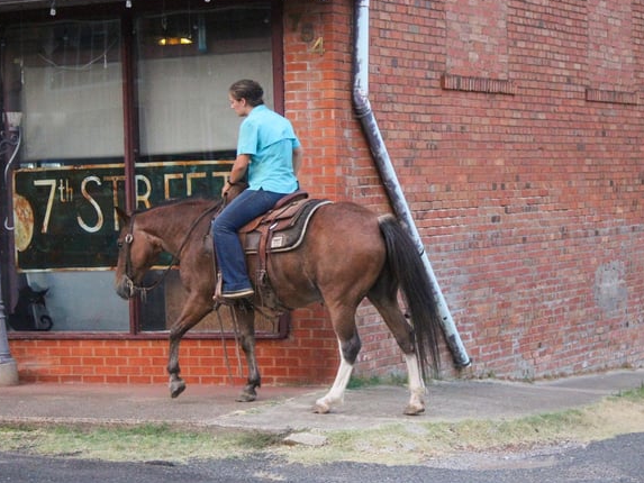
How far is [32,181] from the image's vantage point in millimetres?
11852

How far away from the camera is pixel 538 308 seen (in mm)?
13681

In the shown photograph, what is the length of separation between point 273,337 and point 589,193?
5.32 m

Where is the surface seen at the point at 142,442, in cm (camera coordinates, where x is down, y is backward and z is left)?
(144, -902, 129)

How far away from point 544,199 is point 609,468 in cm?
611

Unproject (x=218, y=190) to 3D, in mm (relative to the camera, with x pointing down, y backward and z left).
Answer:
(-457, -11186, 923)

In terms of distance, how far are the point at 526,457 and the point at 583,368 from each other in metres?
6.16

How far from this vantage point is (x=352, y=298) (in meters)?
9.28

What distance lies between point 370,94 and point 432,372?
2.57 metres

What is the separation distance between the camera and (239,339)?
10.2 metres

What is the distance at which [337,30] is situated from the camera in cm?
1076

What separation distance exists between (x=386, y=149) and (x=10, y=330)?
13.0ft

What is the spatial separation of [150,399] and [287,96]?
9.34ft

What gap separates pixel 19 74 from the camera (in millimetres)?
11908

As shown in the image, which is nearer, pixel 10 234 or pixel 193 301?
pixel 193 301

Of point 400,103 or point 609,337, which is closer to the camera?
point 400,103

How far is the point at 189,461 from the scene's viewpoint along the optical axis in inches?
332

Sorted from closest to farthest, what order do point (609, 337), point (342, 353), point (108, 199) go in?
point (342, 353), point (108, 199), point (609, 337)

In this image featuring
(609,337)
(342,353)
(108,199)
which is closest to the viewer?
(342,353)

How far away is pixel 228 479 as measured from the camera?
311 inches

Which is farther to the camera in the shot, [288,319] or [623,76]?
[623,76]

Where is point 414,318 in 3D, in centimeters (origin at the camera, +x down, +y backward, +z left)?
(57, -925, -68)

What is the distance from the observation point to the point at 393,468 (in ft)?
26.7
